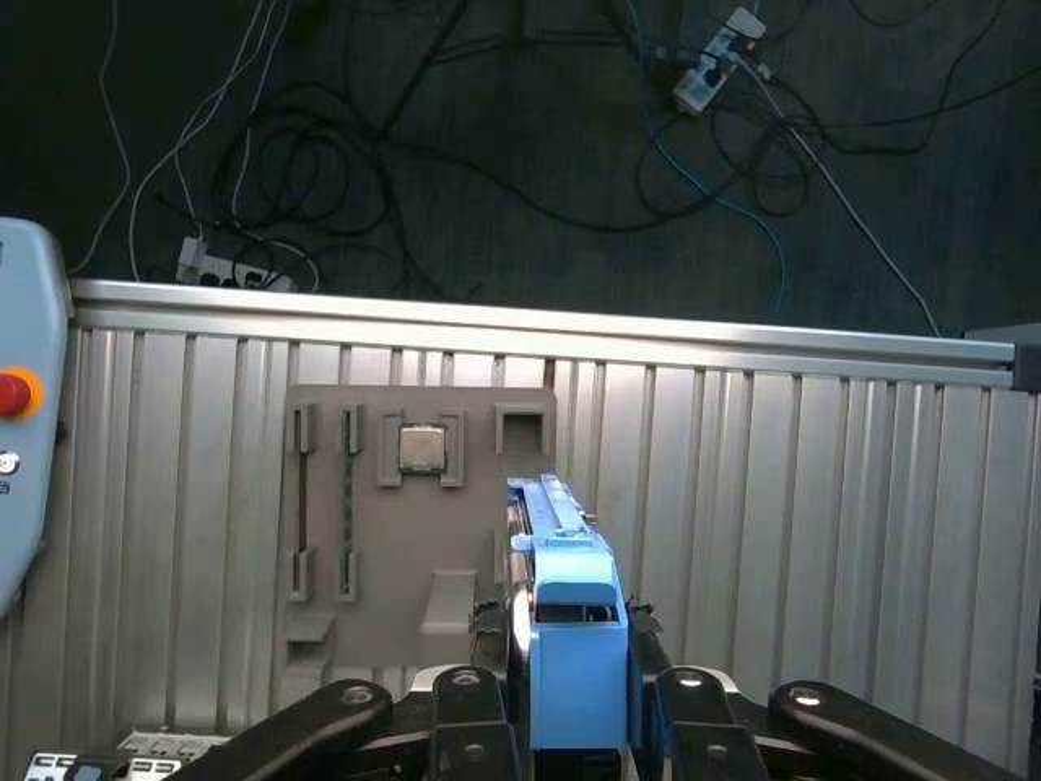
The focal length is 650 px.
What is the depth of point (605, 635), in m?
0.133
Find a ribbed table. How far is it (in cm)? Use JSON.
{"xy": [814, 488], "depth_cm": 51.4}
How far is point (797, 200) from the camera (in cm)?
134.8
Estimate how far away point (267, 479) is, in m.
0.495
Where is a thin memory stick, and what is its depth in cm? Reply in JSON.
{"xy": [348, 505], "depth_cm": 48.2}
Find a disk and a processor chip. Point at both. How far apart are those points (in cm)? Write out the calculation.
Disk: pixel (576, 651), depth ~ 13.4 cm
Processor chip: pixel (422, 448), depth ~ 48.1 cm
Gap across the image ~ 8.7 cm
Depth gap = 48.1 - 13.4 = 34.7 cm
Total distance = sqrt(gap across the image**2 + depth gap**2) = sqrt(8.7**2 + 34.7**2) = 35.8 cm
